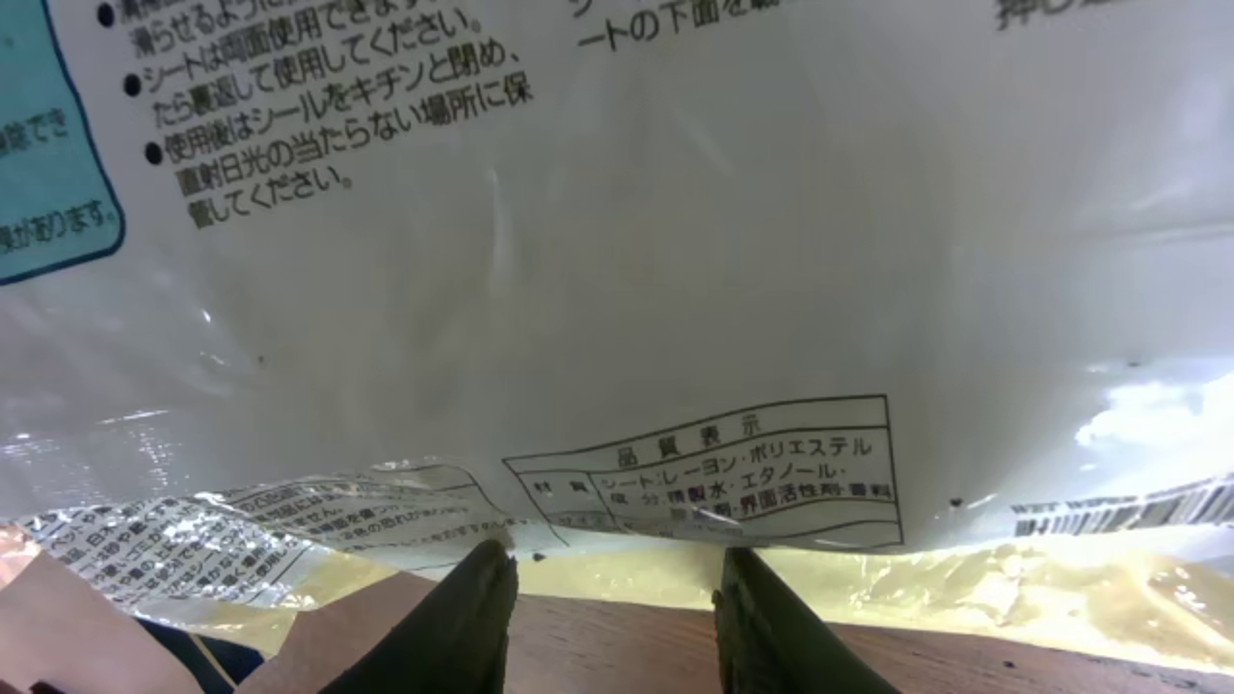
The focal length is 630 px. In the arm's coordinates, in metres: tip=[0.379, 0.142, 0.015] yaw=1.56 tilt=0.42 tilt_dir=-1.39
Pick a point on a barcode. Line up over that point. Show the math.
Barcode: at (1198, 504)
Where the gripper would land: (623, 552)
Error right in the picture ~ 0.070 m
Error up in the picture ~ 0.023 m
Picture right, in the arm's axes = (cos(yaw), sin(yaw)) = (cos(1.56), sin(1.56)) = (0.011, 1.000)
Picture up, in the arm's axes = (-sin(yaw), cos(yaw)) = (-1.000, 0.011)
Move = error right * picture right + error up * picture up = 0.070 * (0.011, 1.000) + 0.023 * (-1.000, 0.011) = (-0.022, 0.070) m
New position = tip + move = (0.379, 0.142) + (-0.022, 0.070) = (0.357, 0.212) m
Length of the move = sqrt((-0.022)**2 + 0.070**2) = 0.073 m
Lined up already (within 0.02 m)? 0.073 >= 0.02, so no
